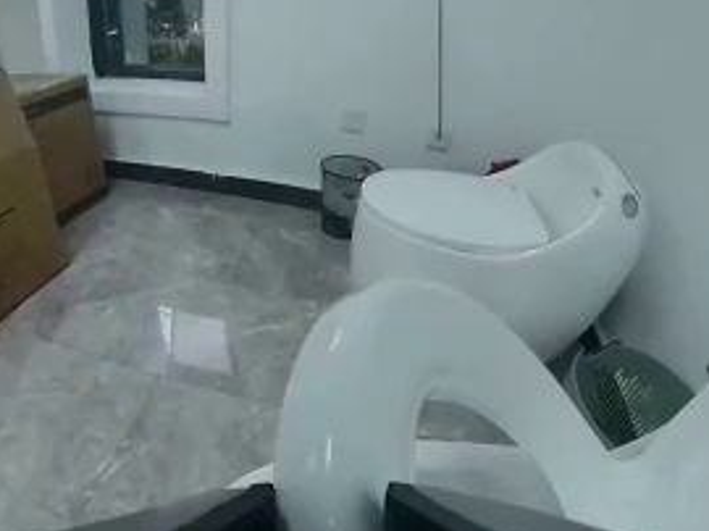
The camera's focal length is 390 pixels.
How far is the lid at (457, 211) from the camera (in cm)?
90.3
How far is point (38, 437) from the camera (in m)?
0.788
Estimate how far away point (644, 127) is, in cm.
98.6
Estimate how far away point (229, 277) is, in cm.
131.6
